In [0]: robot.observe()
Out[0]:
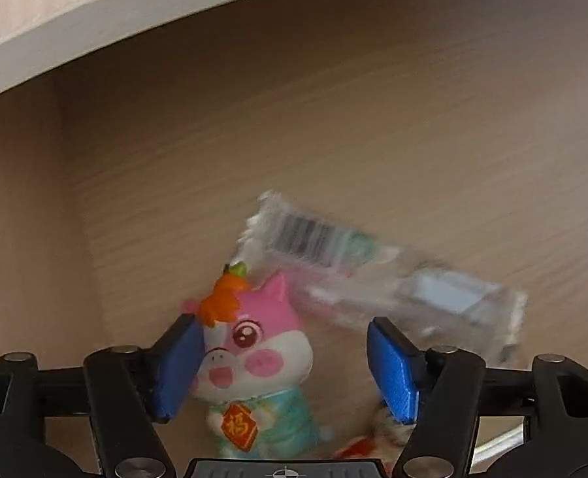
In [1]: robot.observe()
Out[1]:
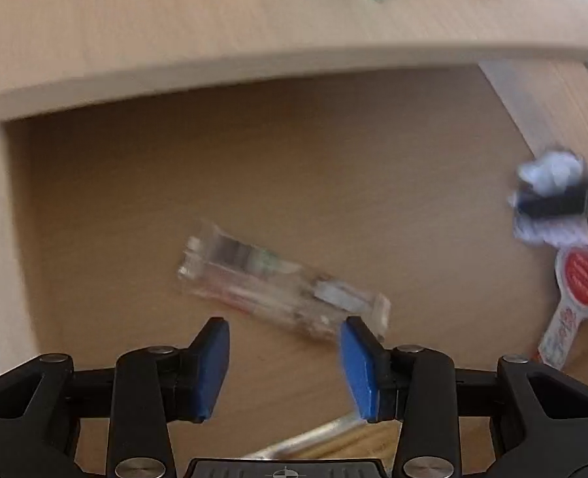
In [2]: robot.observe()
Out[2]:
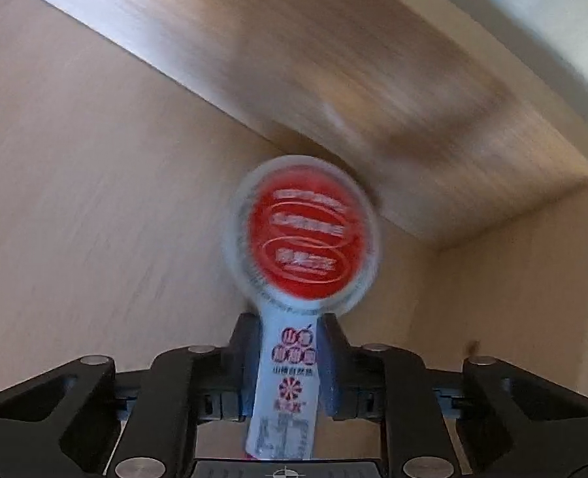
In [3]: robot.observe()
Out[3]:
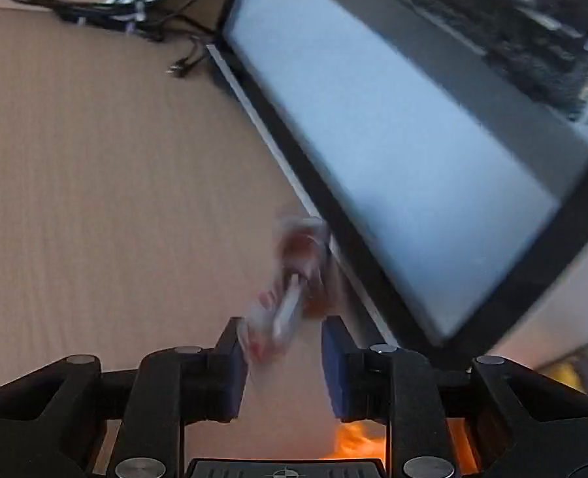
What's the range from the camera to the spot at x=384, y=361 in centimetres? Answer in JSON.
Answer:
{"answer_cm": 10.5}
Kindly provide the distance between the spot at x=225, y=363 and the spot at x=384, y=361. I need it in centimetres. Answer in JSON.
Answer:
{"answer_cm": 3.4}
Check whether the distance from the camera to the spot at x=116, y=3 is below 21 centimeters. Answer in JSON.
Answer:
{"answer": false}
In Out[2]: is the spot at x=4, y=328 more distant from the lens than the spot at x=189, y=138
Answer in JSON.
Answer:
{"answer": false}
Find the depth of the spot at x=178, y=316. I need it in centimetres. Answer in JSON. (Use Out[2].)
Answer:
{"answer_cm": 21.4}
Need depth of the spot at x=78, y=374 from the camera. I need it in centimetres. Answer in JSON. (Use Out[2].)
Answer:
{"answer_cm": 9.0}
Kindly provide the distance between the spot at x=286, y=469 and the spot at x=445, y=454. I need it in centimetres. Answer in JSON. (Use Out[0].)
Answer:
{"answer_cm": 2.4}
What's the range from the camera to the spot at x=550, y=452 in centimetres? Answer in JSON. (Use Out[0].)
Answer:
{"answer_cm": 6.4}
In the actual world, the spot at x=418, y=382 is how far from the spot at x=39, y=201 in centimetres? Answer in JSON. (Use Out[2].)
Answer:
{"answer_cm": 17.7}
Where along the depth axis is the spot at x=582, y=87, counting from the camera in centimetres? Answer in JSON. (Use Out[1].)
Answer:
{"answer_cm": 32.9}
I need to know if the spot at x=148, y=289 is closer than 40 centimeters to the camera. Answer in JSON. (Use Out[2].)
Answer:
{"answer": true}
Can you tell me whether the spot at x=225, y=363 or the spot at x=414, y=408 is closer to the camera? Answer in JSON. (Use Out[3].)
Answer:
{"answer": "spot at x=414, y=408"}
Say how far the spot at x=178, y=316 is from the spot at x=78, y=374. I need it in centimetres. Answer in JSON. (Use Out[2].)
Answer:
{"answer_cm": 12.5}
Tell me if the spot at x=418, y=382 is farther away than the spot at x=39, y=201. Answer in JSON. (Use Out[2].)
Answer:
{"answer": false}
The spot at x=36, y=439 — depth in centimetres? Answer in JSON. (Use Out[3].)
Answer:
{"answer_cm": 6.6}
